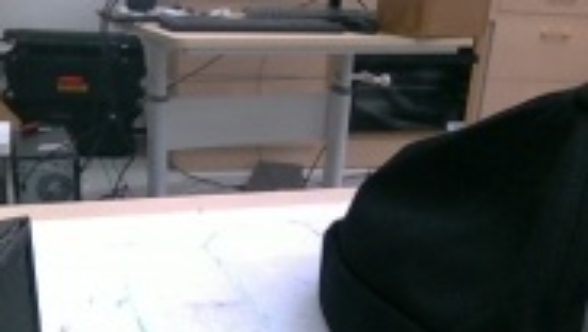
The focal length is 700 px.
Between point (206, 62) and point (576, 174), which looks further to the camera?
point (206, 62)

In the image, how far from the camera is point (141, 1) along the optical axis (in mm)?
1847

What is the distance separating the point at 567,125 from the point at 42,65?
2.719 meters

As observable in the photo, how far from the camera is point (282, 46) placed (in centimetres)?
153.0

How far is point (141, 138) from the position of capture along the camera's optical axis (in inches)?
113.73

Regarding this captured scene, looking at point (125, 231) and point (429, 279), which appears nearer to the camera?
point (429, 279)

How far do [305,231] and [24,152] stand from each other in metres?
1.403

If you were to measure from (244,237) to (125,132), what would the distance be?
2556 mm

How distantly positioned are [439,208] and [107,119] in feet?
8.800

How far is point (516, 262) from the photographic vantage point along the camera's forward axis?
0.243m

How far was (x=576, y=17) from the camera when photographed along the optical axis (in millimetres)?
3125

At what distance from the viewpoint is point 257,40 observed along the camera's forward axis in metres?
1.503

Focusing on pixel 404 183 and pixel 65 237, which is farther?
pixel 65 237

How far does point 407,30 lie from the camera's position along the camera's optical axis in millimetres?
1733

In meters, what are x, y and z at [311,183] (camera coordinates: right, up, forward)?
(0.060, -0.069, 2.557)

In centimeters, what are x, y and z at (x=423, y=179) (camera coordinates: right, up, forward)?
(5.5, -0.7, 30.6)

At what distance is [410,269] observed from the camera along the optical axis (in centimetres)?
26.3
